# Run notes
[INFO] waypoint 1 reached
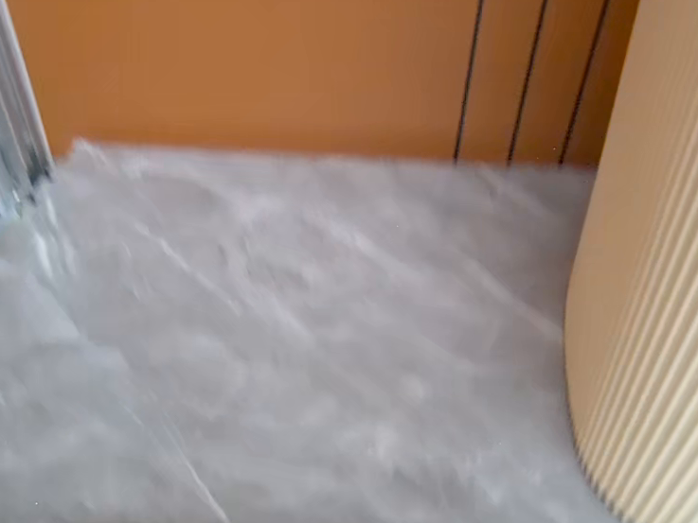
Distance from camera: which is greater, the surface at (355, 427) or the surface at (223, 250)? surface at (223, 250)
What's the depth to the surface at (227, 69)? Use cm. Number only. 46.3
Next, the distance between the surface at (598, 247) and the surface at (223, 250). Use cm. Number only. 21.5
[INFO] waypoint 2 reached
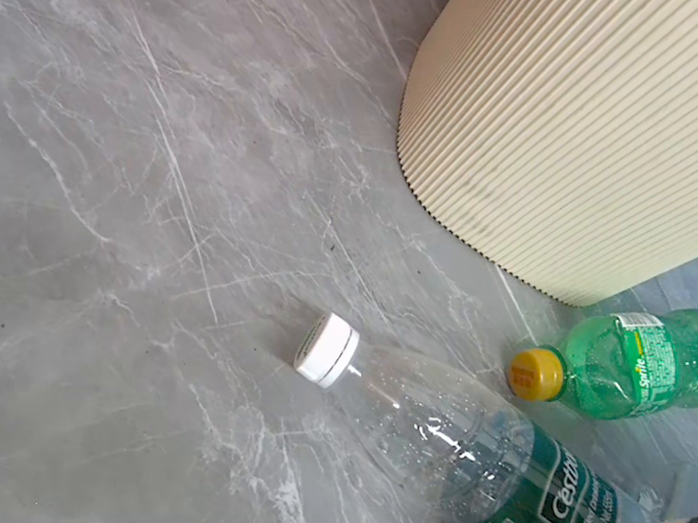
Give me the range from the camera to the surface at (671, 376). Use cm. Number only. 40.6
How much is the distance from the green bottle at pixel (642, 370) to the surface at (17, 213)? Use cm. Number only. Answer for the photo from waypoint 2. 35.9
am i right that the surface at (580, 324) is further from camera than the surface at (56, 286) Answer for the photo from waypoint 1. no
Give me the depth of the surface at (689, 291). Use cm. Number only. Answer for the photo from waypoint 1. 22.7
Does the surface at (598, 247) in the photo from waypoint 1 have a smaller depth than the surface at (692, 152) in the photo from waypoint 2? yes
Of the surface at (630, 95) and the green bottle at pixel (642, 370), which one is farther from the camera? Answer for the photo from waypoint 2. green bottle at pixel (642, 370)
